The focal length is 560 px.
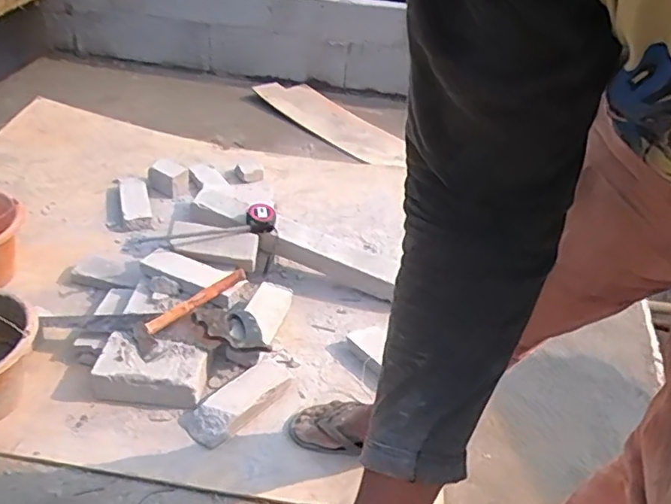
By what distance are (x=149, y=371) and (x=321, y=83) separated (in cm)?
201.8

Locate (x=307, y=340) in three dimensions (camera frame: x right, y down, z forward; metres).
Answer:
(-0.065, 0.207, 1.321)

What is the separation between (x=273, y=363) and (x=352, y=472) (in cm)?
30.4

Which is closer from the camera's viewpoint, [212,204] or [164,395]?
[164,395]

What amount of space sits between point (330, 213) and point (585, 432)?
3.098ft

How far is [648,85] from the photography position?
262mm

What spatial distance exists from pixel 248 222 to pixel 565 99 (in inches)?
46.13

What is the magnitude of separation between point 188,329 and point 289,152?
3.834 ft

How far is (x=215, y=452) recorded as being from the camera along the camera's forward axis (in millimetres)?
1063

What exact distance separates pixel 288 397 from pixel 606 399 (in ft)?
2.414

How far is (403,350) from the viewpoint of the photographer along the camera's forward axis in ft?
1.234

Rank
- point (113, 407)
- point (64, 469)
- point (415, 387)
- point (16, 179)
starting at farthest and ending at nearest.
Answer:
point (16, 179) → point (113, 407) → point (64, 469) → point (415, 387)

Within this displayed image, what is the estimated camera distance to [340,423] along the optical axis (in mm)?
1060

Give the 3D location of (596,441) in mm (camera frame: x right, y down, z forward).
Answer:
(566, 412, 1222)

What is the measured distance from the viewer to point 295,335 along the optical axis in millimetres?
1333

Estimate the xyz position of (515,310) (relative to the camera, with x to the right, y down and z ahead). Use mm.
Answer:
(119, 39, 372)

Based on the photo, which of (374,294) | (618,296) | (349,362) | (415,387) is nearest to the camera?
(415,387)

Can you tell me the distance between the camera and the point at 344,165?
2.088 m

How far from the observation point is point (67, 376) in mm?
1170

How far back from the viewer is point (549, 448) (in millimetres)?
1223

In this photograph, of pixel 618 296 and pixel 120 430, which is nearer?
pixel 618 296

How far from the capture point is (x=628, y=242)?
21.23 inches
